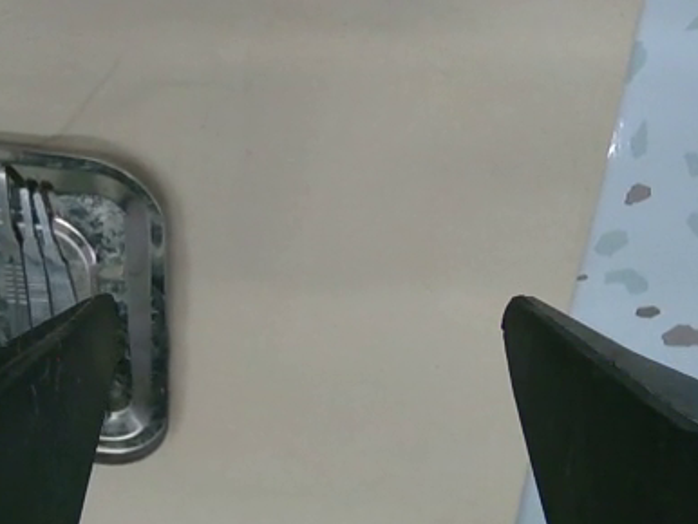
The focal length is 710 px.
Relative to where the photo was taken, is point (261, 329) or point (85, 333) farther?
point (261, 329)

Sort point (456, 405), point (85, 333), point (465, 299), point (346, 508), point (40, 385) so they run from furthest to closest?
point (346, 508), point (456, 405), point (465, 299), point (85, 333), point (40, 385)

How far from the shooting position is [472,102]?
0.926 ft

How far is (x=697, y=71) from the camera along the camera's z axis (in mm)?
277

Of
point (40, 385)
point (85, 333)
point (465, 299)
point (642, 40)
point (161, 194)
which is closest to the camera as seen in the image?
point (40, 385)

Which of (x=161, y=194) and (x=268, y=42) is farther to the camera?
(x=161, y=194)

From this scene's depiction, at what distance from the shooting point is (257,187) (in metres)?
0.299

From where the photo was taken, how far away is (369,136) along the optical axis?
28.9cm

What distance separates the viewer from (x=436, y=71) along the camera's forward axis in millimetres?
277

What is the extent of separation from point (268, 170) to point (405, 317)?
0.301 ft

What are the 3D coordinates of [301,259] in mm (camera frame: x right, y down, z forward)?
(-21, -1, 314)

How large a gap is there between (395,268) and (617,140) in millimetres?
106

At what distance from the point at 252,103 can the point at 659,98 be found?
0.161 m

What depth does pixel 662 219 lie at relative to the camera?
0.305m

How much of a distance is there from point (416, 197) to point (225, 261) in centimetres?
8.9

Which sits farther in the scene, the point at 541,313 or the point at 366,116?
the point at 366,116

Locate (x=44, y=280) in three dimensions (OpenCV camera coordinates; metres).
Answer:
(-0.140, 0.009, 0.320)

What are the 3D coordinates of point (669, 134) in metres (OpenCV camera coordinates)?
(0.129, -0.051, 0.289)

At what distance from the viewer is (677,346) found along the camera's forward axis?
13.12 inches

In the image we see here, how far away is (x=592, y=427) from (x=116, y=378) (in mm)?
282

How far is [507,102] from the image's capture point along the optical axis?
0.282 metres

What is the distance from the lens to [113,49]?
27.4 cm
